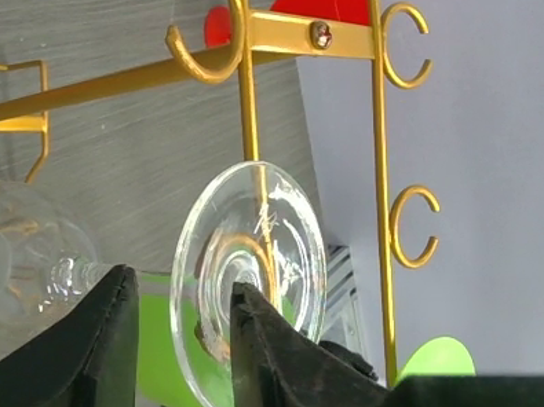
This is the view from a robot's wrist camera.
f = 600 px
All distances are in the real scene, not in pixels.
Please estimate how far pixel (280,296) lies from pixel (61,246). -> 8.6 cm.
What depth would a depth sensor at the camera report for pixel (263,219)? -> 15.8 cm.
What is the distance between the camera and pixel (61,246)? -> 20.4 cm.
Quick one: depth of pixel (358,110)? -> 85.8 cm.
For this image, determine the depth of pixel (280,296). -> 16.5 cm.
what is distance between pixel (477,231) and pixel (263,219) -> 74.1 cm.
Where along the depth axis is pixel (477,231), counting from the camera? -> 84.5 cm.
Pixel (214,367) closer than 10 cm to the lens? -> No.
